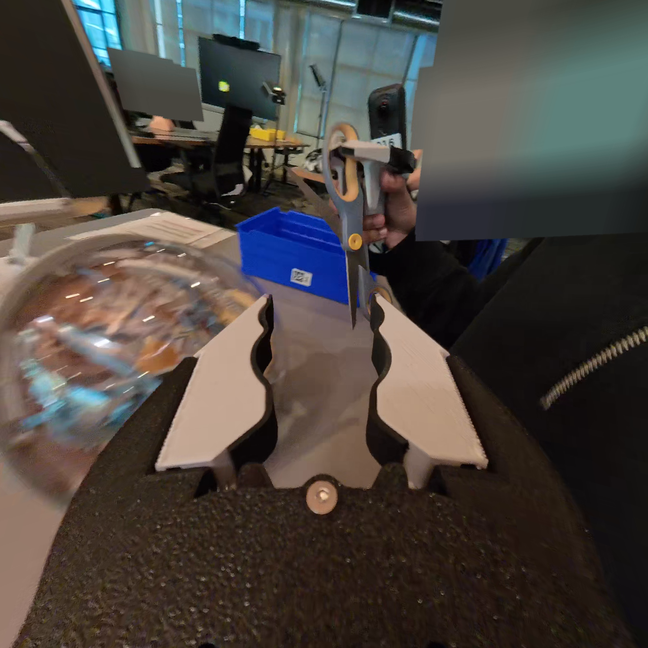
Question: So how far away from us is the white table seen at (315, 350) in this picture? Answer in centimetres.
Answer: about 43.4 cm

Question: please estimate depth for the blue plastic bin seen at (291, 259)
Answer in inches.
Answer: about 21.2 in

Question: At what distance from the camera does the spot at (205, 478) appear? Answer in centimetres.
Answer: about 5.9 cm

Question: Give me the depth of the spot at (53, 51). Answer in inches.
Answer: about 13.6 in

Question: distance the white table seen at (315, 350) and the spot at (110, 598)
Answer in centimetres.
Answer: about 39.4 cm

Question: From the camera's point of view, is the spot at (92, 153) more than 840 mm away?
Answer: no

